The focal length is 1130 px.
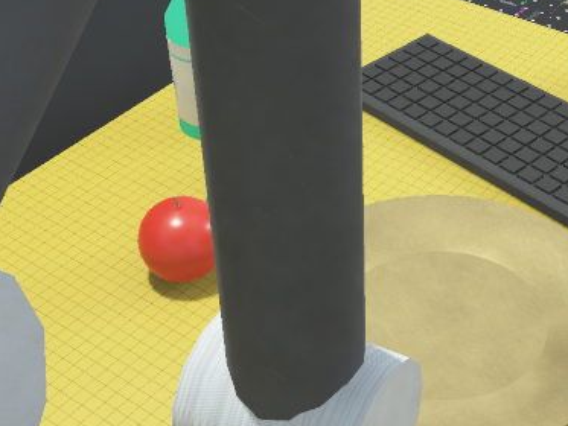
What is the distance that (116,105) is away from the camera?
4.362ft

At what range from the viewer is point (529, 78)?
106.7 cm

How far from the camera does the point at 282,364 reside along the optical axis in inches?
19.67

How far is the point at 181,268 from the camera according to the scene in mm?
842

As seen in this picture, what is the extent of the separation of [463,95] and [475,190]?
0.399 ft

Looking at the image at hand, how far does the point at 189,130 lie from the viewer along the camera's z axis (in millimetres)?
1020

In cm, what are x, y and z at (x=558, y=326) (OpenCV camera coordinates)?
(19.6, 8.1, 80.2)

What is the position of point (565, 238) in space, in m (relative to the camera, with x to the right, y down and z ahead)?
(0.217, 0.020, 0.861)

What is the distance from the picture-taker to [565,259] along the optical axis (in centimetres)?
84.6

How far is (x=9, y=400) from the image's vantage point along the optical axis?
9.84 inches

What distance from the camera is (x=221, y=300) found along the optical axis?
50.9 cm

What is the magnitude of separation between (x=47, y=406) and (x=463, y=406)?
0.921 ft

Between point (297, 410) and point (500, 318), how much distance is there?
1.092ft
